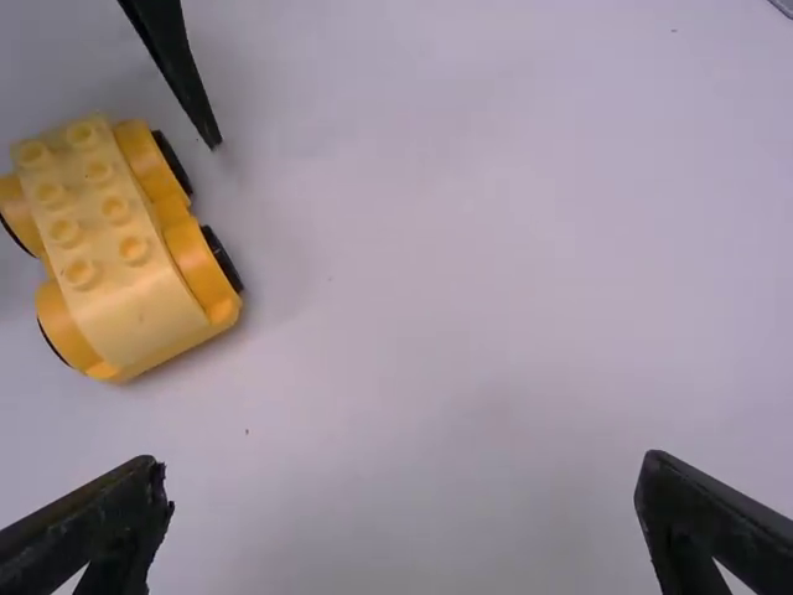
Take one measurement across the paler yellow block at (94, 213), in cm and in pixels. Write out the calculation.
Real size ~ 8.7 cm
Endpoints: (53, 130), (168, 359)
Size in pixels = sqrt((168 - 53)**2 + (359 - 130)**2) = 256 px
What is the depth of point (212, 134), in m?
0.175
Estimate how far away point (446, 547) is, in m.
0.157
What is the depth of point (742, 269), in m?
0.197
